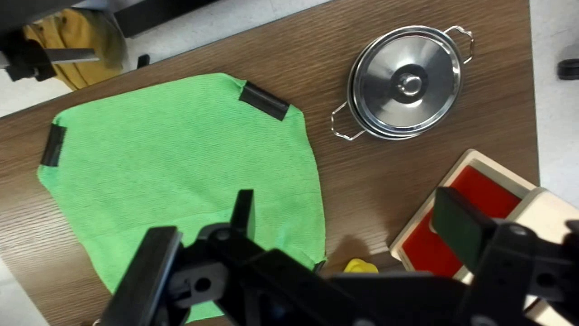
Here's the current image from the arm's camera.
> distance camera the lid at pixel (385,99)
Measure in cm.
31.7
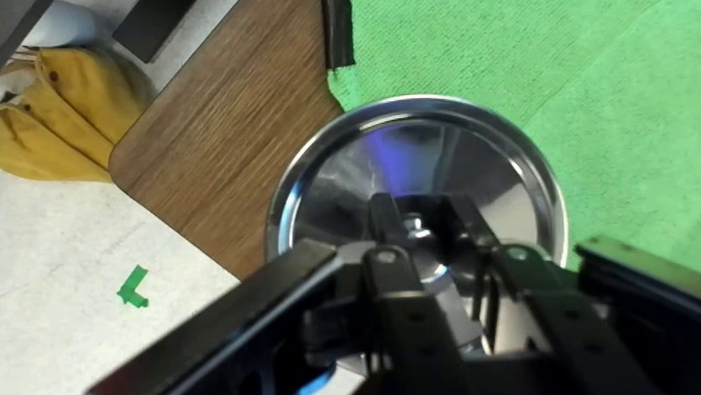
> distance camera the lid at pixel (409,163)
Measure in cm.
19.3
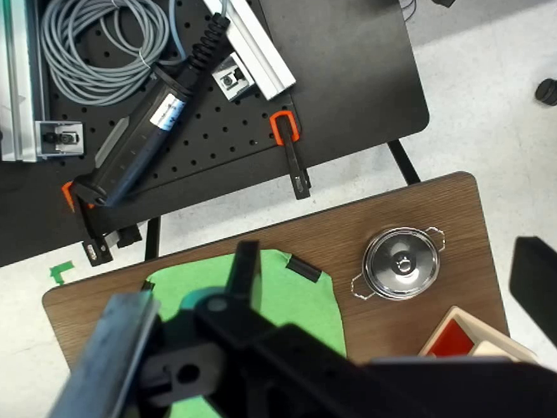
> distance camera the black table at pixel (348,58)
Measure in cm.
57.0
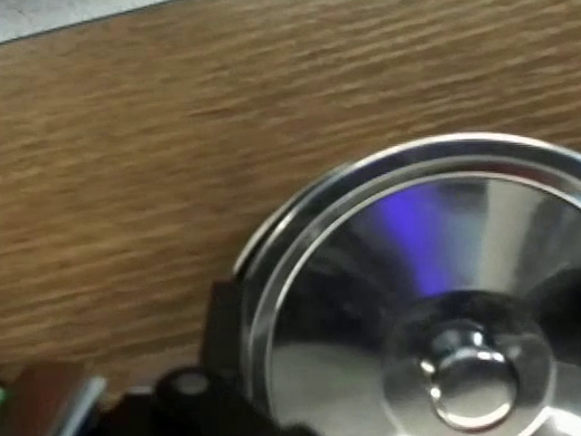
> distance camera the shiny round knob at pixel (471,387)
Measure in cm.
16.3
